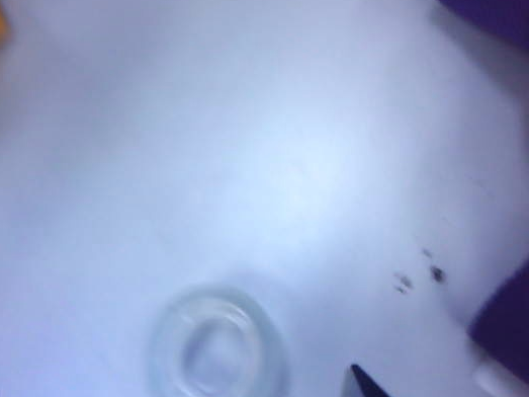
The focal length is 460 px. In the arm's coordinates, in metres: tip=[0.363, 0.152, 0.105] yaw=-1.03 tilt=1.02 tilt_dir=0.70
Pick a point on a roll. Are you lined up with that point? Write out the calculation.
Roll: at (213, 359)
Spot straight below the gripper: (242, 392)
Gap right in the image ~ -0.011 m
Gap up in the image ~ 0.011 m
Image right, in the arm's axes = (cos(yaw), sin(yaw)) = (cos(-1.03), sin(-1.03)) = (0.515, -0.857)
Image up, in the arm's axes = (-sin(yaw), cos(yaw)) = (0.857, 0.515)
Move = gap right * image right + gap up * image up = -0.011 * (0.515, -0.857) + 0.011 * (0.857, 0.515) = (0.004, 0.015) m
Target = tip + move = (0.363, 0.152) + (0.004, 0.015) = (0.367, 0.167) m
Length of the move = sqrt(0.004**2 + 0.015**2) = 0.016 m
Lined up (within 0.02 m)? 0.016 < 0.02, so yes
